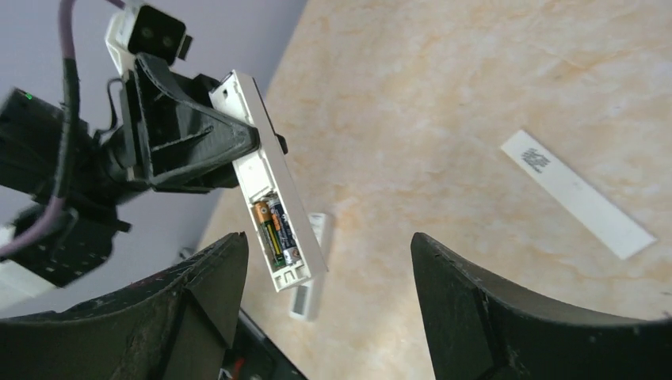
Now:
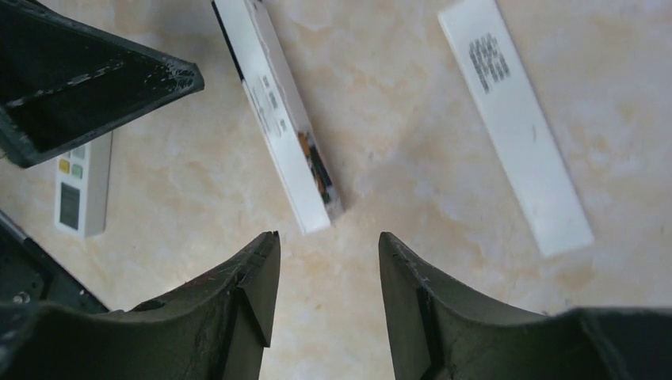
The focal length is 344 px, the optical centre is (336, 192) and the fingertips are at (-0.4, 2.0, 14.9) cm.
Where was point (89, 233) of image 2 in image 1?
[309, 317]
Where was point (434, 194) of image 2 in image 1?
[530, 239]
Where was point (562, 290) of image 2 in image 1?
[655, 284]
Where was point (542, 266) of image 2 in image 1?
[629, 269]
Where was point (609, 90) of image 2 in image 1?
[615, 155]
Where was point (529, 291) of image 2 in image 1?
[629, 292]
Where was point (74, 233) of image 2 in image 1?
[300, 318]
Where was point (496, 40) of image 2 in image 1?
[536, 149]
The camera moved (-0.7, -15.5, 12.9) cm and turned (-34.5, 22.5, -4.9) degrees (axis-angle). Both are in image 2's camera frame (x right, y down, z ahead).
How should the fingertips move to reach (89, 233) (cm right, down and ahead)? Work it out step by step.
In image 1: (309, 317)
Lens distortion: small
Corrected for the turn = (309, 317) rotated by (34.5, -22.5, 4.9) degrees = (157, 93)
Shift in y = 93 - 233 = -140 px
Pixels from centre = 93 - 192 = -99 px
Depth = (focal length × move down - pixels from centre × move ahead) / shift = (344 × (-15.5) - (-99) × 12.9) / (-140) = (-5332 - (-1277.1)) / (-140) = -4054.9 / (-140) = 29.0 cm
Right of the camera ≈ -21.2 cm
Down from the camera ≈ 3.5 cm
From the fingertips = (right, down, depth) - fingertips = (-21.2, 3.5, 29.0) - (-0.4, 2.0, 14.9) = (-20.8, 1.5, 14.1) cm
Between the fingers? no
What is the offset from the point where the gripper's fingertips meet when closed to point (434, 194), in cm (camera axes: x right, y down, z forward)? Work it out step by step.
In image 1: (530, 239)
Lens distortion: small
Corrected for the turn = (530, 239) rotated by (34.5, -22.5, 4.9) degrees = (389, 35)
Shift in y = 35 - 194 = -159 px
Pixels from centre = 35 - 192 = -157 px
Depth = (focal length × move down - pixels from centre × move ahead) / shift = (344 × (-15.5) - (-157) × 12.9) / (-159) = (-5332 - (-2025.3)) / (-159) = -3306.7 / (-159) = 20.8 cm
Right of the camera = (x - centre x) × depth / focal length = (434 - 336) × 20.8 / 344 = 5.9 cm
Down from the camera = (y - centre y) × depth / focal length = (194 - 192) × 20.8 / 344 = 0.1 cm
From the fingertips = (right, down, depth) - fingertips = (5.9, 0.1, 20.8) - (-0.4, 2.0, 14.9) = (6.3, -1.9, 5.9) cm
Between the fingers? no
